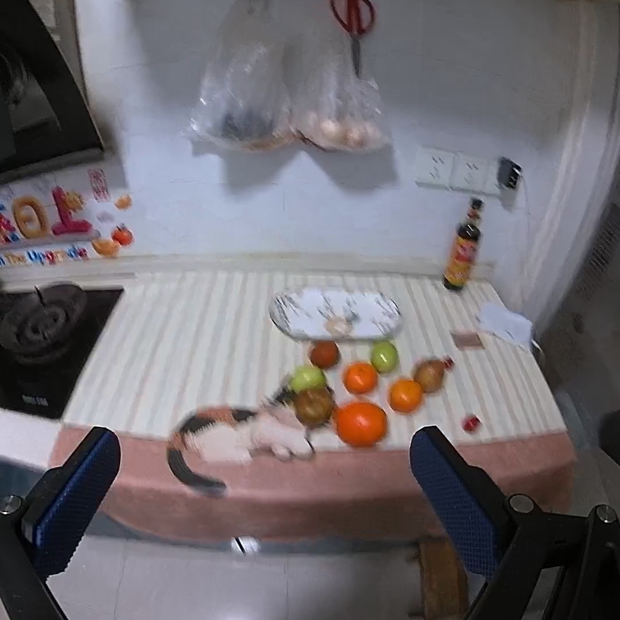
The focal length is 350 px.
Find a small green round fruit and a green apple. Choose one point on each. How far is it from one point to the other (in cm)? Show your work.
Small green round fruit: pixel (384, 356), depth ~ 59.8 cm
Green apple: pixel (307, 377), depth ~ 57.6 cm
Offset across the image ~ 14.3 cm
Depth offset = 59.8 - 57.6 = 2.2 cm
Distance = sqrt(offset across the image**2 + depth offset**2) = sqrt(14.3**2 + 2.2**2) = 14.5 cm
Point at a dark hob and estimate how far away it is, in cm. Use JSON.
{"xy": [20, 353], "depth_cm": 64.8}
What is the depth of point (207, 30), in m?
0.478
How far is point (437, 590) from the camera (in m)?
0.752
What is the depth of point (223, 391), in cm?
61.0
